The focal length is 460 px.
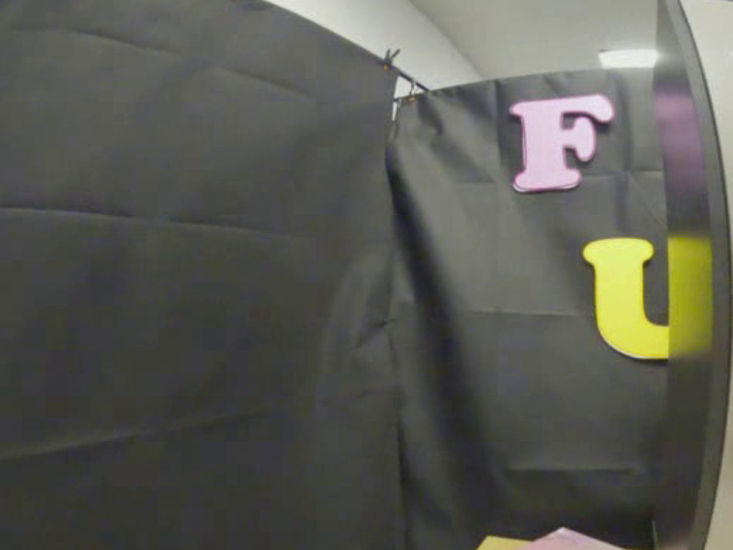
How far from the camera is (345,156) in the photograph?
1.174 m

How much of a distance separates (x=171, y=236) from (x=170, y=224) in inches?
1.09

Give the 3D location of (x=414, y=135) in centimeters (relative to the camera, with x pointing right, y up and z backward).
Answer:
(12.1, 48.2, -131.1)

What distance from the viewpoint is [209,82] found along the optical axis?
0.881 meters

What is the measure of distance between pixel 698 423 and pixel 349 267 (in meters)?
0.890

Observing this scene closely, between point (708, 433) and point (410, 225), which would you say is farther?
point (410, 225)

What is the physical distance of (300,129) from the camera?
106.5 cm

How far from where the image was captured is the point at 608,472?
831 millimetres

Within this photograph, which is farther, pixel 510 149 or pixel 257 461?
pixel 510 149

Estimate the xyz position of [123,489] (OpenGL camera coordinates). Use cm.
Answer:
(-46.6, -38.3, -63.5)

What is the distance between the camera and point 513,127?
1.195 meters

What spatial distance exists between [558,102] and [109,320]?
4.056 feet

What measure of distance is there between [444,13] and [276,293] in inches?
100.15

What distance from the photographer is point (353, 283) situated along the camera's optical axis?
1122 mm

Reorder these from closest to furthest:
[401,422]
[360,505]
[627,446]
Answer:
[627,446], [360,505], [401,422]

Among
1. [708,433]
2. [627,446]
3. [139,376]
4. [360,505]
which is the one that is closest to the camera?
[708,433]

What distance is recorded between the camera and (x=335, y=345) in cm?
103.8

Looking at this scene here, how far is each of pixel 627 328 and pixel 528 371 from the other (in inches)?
10.40

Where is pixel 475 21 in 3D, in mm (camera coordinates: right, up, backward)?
(542, 1919, -2494)

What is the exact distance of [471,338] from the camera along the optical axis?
3.455 ft

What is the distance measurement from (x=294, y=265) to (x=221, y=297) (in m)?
0.200

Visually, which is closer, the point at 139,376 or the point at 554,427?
the point at 139,376

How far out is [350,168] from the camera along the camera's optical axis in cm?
117.9
